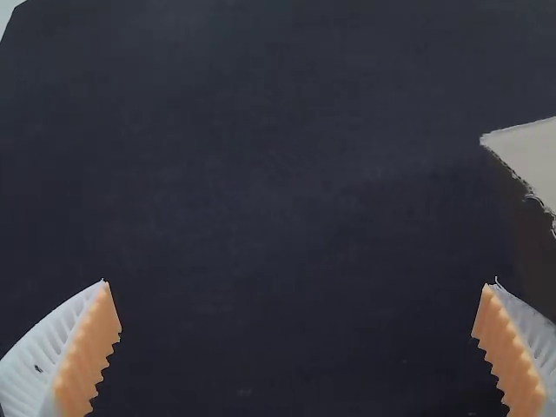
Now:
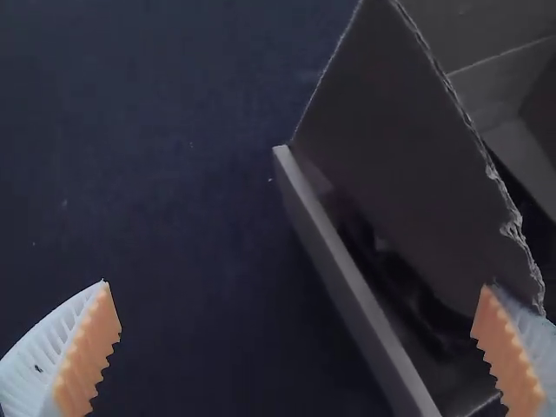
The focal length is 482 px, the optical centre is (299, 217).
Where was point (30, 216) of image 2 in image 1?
[199, 388]
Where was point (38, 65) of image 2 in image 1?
[206, 183]
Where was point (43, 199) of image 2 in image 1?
[217, 373]
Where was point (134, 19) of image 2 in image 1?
[337, 162]
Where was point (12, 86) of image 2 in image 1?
[169, 199]
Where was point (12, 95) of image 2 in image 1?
[169, 214]
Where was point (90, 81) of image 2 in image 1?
[282, 237]
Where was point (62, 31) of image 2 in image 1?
[239, 143]
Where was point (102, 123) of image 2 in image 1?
[298, 303]
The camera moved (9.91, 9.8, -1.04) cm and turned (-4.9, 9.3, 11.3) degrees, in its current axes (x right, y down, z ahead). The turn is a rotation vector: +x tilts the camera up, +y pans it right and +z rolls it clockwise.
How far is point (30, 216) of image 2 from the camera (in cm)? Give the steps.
Same point in image 1: (199, 388)
Lens distortion: too large to triangulate
Depth by eye ≈ 28.4 cm
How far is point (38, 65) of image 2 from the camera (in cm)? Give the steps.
Same point in image 1: (206, 183)
Lens distortion: too large to triangulate
Depth by eye ≈ 33.9 cm
